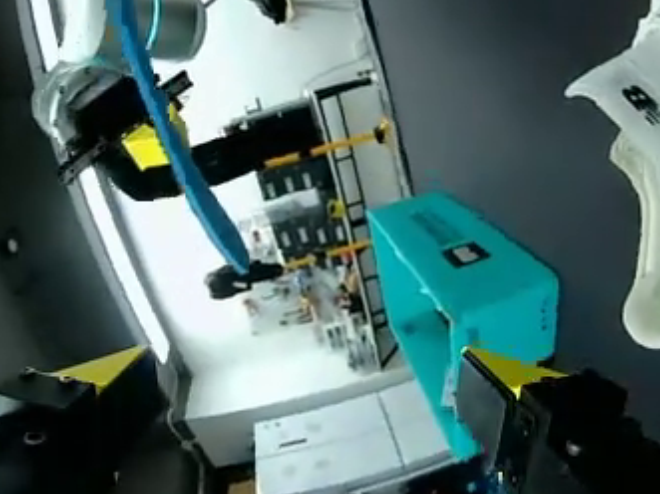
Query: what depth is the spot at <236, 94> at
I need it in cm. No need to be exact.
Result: 294cm
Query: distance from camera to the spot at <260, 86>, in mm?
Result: 2944mm
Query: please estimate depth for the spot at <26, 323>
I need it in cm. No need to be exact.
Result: 261cm
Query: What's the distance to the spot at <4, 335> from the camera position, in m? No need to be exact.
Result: 2.30m
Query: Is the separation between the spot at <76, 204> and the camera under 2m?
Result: No
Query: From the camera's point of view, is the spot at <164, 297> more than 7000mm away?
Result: No
